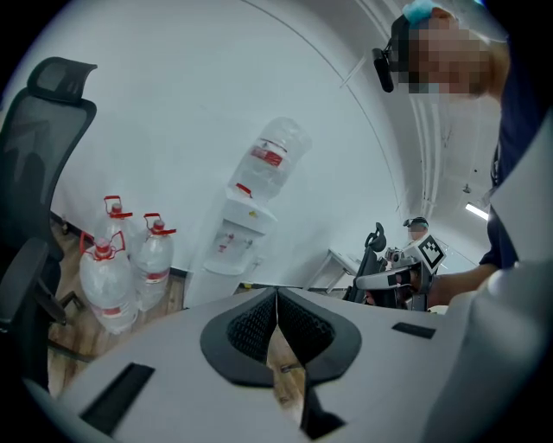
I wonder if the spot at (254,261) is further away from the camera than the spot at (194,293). yes
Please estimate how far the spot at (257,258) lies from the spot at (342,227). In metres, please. 1.038 m
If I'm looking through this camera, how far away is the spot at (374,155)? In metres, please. 1.190 m
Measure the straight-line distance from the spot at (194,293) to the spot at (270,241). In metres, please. 0.684 m
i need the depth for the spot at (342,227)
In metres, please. 1.436 m
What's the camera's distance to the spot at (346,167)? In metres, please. 1.098 m
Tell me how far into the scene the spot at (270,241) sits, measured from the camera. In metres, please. 1.108 m
